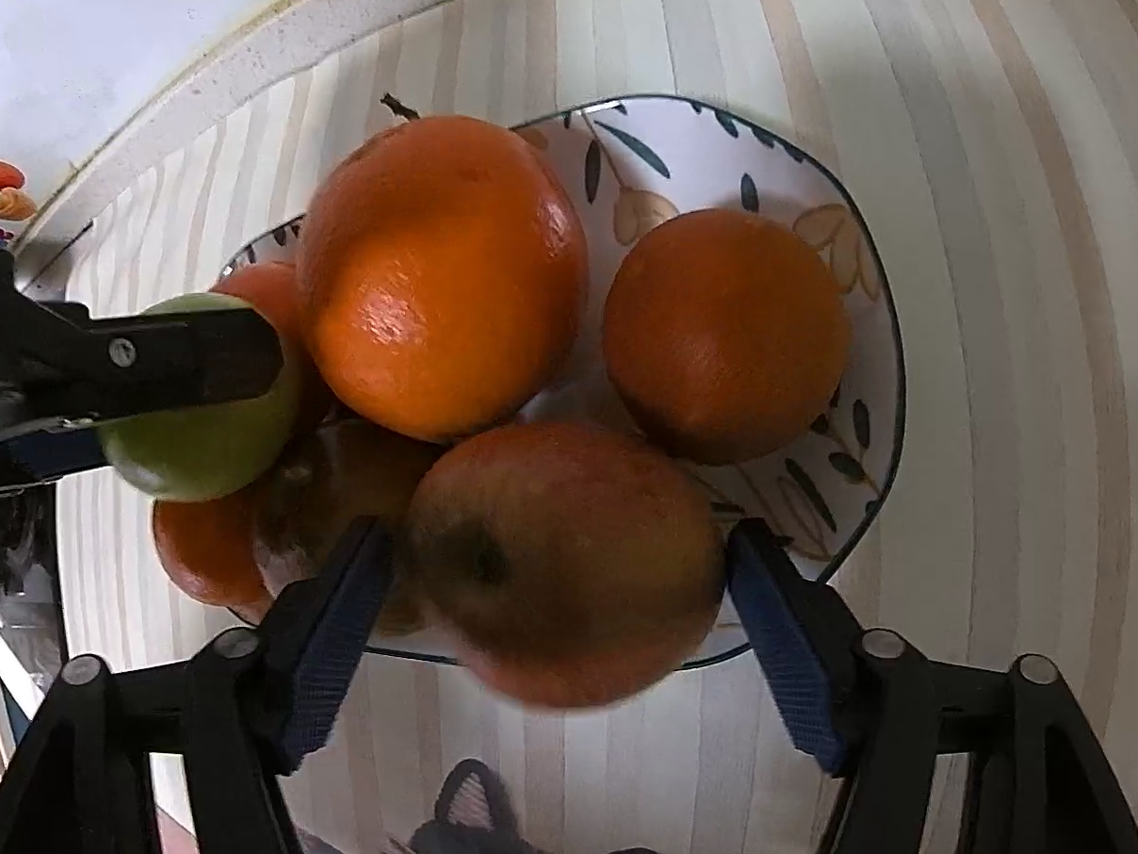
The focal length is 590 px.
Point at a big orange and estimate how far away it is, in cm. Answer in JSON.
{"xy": [443, 251], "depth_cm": 11.4}
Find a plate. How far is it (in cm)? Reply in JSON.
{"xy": [636, 161], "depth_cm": 16.4}
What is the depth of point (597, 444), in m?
0.106
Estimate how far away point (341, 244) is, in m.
0.118
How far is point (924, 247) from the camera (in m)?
0.142
